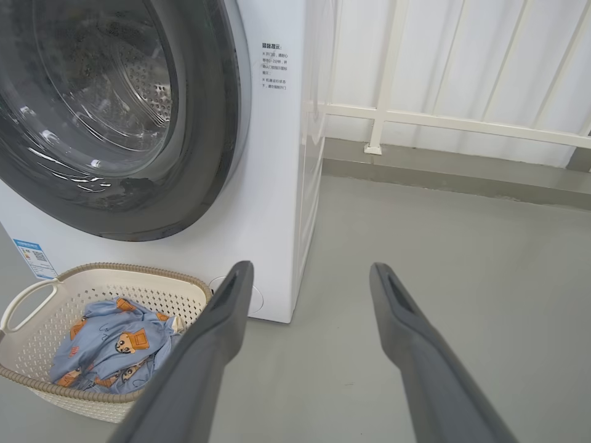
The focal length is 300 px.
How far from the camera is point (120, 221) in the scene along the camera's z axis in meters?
0.447

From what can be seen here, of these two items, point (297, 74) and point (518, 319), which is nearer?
point (297, 74)

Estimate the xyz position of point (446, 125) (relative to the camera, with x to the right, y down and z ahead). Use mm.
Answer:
(541, -347, 1074)

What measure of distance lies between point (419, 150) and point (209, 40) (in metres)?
1.120

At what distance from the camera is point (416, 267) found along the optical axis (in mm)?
747

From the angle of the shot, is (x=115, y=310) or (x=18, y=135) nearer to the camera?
(x=18, y=135)

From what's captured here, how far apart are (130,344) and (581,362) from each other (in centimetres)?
80.7

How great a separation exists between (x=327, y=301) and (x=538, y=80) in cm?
103.2

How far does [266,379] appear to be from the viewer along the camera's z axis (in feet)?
1.661

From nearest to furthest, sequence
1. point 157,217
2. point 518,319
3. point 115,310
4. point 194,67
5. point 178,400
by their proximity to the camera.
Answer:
1. point 178,400
2. point 194,67
3. point 157,217
4. point 115,310
5. point 518,319

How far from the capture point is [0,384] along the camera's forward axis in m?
0.480

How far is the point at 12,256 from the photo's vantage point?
720 mm

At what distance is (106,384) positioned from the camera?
0.445m

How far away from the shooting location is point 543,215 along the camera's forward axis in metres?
0.980

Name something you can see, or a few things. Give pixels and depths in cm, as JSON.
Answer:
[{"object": "white railing", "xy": [492, 129], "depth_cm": 104.9}, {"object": "light-blue clothes", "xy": [111, 345], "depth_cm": 47.4}, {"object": "white washing machine", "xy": [271, 184], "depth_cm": 40.6}, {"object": "cream basket", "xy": [32, 357], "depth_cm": 45.2}]

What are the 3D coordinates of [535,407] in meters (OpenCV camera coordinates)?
(0.394, 0.306, 0.475)

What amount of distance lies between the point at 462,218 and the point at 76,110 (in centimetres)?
100.5

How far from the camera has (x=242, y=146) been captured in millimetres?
374
